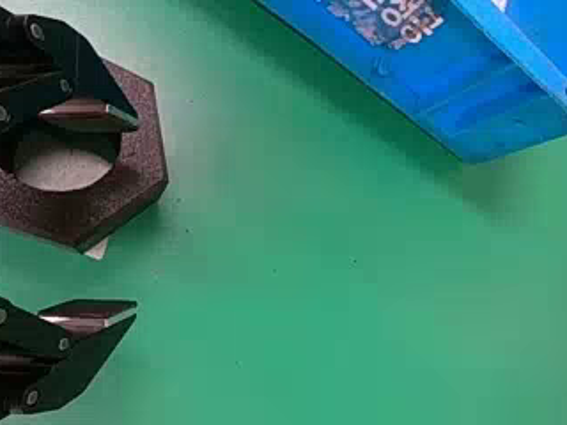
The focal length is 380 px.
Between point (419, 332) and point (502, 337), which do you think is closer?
point (419, 332)

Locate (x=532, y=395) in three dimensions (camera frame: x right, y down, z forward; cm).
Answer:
(22.3, 16.5, 32.8)

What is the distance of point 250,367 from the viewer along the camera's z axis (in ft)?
0.775

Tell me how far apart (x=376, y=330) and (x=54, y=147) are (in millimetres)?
235

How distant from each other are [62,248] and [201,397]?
0.113m

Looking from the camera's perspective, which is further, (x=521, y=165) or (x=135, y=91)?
(x=521, y=165)

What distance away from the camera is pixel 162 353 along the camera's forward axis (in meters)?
0.218

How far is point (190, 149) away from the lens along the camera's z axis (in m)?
0.243

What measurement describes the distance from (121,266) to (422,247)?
0.723 ft

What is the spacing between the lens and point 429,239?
1.008 ft

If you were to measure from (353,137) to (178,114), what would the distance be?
13.0 cm

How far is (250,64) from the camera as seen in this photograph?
0.268 metres

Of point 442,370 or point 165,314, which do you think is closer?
point 165,314

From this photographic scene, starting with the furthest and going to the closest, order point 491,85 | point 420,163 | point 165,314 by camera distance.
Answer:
point 420,163
point 491,85
point 165,314

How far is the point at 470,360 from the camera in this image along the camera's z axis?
12.05 inches

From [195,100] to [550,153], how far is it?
14.38 inches

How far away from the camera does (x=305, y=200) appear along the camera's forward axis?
26.9cm

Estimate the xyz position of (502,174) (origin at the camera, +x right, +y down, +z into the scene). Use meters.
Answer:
(0.209, -0.036, 0.354)

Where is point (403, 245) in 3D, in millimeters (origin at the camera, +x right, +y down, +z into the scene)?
(94, 26, 296)

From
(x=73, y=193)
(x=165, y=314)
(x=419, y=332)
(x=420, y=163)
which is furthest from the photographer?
(x=420, y=163)

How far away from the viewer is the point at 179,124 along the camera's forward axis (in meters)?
0.242

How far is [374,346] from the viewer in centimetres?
27.3

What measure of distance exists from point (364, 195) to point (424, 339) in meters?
0.121
